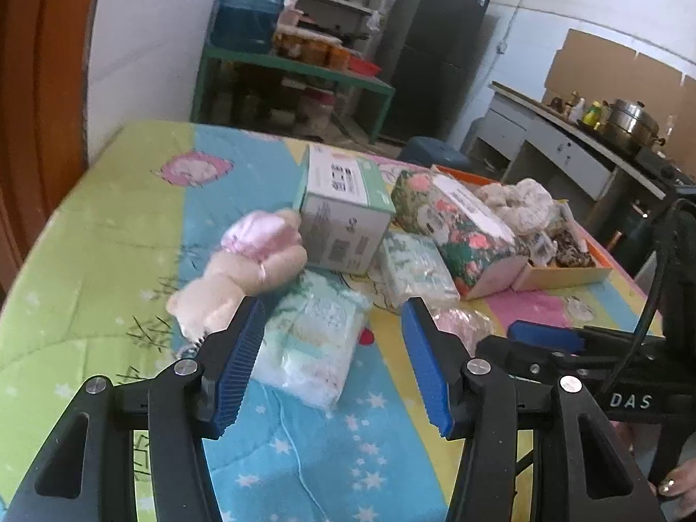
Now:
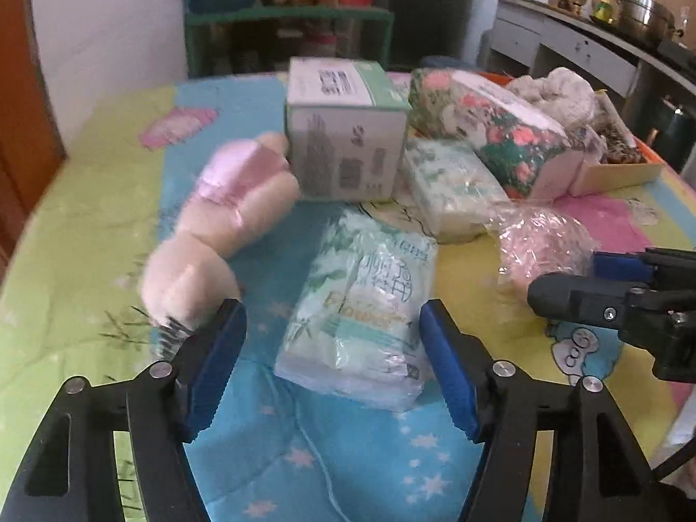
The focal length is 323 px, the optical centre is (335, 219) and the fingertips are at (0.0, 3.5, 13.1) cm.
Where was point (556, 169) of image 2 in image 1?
[500, 270]
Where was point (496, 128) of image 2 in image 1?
[457, 231]
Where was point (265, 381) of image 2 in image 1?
[259, 388]
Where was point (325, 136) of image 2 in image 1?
[328, 221]
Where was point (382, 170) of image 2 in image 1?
[363, 252]
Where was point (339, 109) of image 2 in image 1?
[343, 203]
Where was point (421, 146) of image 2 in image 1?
[396, 237]
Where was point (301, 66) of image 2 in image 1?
[317, 155]
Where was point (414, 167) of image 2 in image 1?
[387, 254]
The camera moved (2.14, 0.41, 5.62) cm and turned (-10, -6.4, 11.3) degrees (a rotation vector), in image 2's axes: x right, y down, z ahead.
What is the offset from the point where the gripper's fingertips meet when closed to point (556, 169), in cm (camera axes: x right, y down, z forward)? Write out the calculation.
In image 1: (500, 270)
Lens distortion: too large to triangulate
Depth ≈ 19.0 cm
Right of the camera ≈ 15.9 cm
Down from the camera ≈ -3.6 cm
Offset = (right, down, depth) - fingertips = (15.9, -3.6, 19.0) - (0.0, 3.5, 13.1) = (15.9, -7.1, 5.9) cm
Between the fingers? no
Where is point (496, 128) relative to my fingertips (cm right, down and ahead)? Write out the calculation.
In image 1: (457, 231)
Lens distortion: too large to triangulate
Depth ≈ 19.8 cm
Right of the camera ≈ 11.2 cm
Down from the camera ≈ -6.3 cm
Offset = (right, down, depth) - fingertips = (11.2, -6.3, 19.8) - (0.0, 3.5, 13.1) = (11.2, -9.8, 6.7) cm
Between the fingers? no
